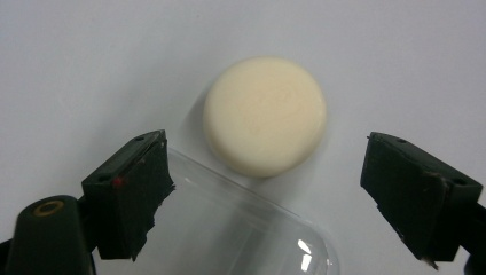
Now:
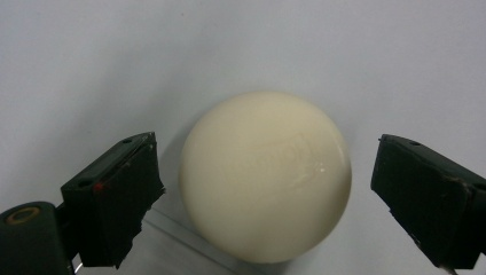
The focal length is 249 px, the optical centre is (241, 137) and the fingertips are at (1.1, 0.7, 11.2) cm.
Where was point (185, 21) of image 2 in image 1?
[199, 21]
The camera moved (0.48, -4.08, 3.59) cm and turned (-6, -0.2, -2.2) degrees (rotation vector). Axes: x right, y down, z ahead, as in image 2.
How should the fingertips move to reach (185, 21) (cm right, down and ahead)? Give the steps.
Match in image 1: (199, 21)
Lens distortion: small
Corrected for the turn = (199, 21) rotated by (6, 0.2, 2.2) degrees = (203, -14)
Parallax in y = -14 - 21 = -35 px
Pixels from centre = -14 - 137 = -151 px
Depth = (focal length · move down - pixels from centre · move ahead) / parallax = (249 · (-4.08) - (-151) · 3.59) / (-35) = (-1015.92 - (-542.09)) / (-35) = -473.83 / (-35) = 13.5 cm
Right of the camera = (x - centre x) · depth / focal length = (185 - 241) · 13.5 / 249 = -3.0 cm
Down from the camera = (y - centre y) · depth / focal length = (21 - 137) · 13.5 / 249 = -6.3 cm
From the fingertips = (right, down, depth) - fingertips = (-3.0, -6.3, 13.5) - (1.1, 0.7, 11.2) = (-4.1, -7.0, 2.3) cm
Between the fingers? no
